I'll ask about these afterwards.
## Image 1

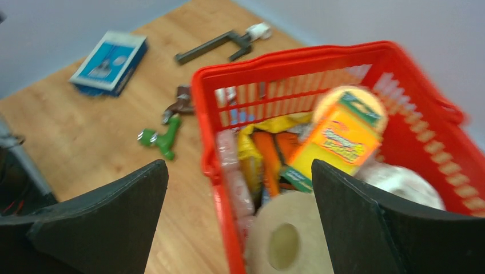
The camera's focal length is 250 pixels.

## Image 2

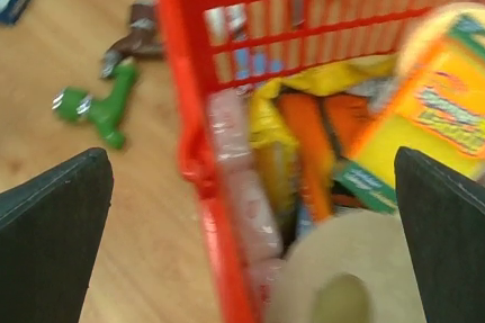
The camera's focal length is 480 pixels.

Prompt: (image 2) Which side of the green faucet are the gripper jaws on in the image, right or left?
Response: right

